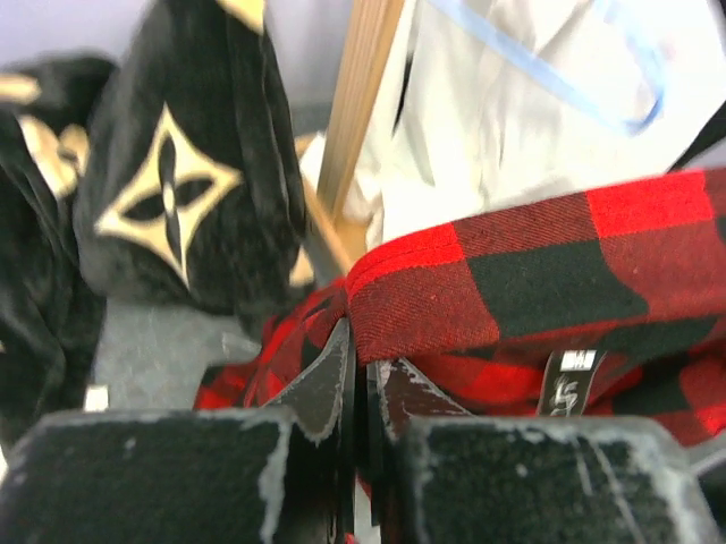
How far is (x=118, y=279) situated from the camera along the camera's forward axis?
451 mm

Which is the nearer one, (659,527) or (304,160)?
(659,527)

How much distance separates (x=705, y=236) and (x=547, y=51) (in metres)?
0.262

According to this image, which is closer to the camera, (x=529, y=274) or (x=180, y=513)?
(x=180, y=513)

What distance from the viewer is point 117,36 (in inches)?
22.51

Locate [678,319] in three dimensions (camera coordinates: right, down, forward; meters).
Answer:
(0.090, 0.014, 0.127)

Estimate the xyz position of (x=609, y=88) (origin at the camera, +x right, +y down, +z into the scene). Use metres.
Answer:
(0.176, -0.134, 0.321)

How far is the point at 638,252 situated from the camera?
0.122m

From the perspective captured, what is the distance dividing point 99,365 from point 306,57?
0.513 m

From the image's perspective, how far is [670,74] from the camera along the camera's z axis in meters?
0.293

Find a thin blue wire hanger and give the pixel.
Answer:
(567,84)

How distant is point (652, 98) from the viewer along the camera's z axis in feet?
1.002

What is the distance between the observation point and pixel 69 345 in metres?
0.461

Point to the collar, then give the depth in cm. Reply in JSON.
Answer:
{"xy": [478, 272], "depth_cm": 11.8}

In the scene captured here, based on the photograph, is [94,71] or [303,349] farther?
[94,71]

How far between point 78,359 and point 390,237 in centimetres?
36.7

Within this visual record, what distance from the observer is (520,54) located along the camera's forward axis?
1.155ft

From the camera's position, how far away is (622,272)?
0.120 m

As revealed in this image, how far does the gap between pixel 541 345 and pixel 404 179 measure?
1.681 ft
